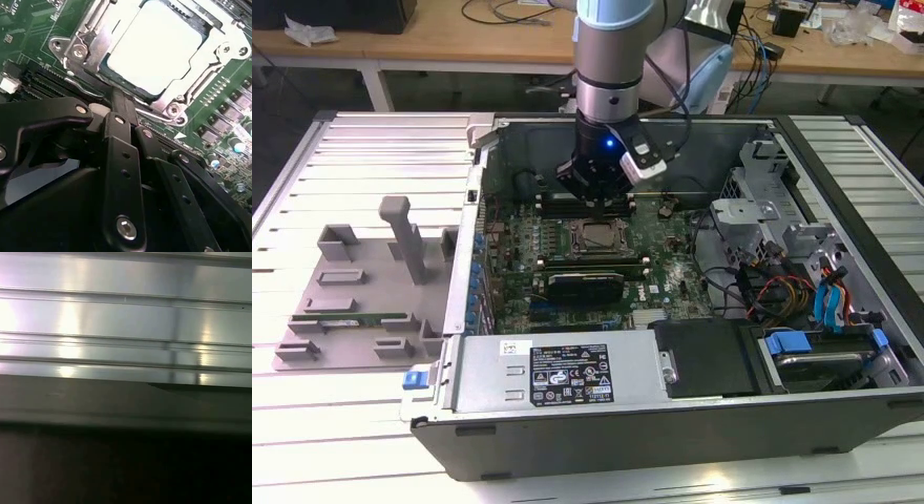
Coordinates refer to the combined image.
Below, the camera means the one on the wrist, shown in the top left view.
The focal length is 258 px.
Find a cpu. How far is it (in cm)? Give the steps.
Pixel: (154, 46)
Opposite edges: (131, 83), (179, 18)
Apparent span = √((179 - 131)² + (83 - 18)²) = 81 px
Real span ≈ 4.4 cm
Depth = focal length × real span / apparent span = 258 × 4.4 / 81 = 14.0 cm
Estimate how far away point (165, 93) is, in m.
0.160
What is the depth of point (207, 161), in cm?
19.0
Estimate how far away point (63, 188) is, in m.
0.076
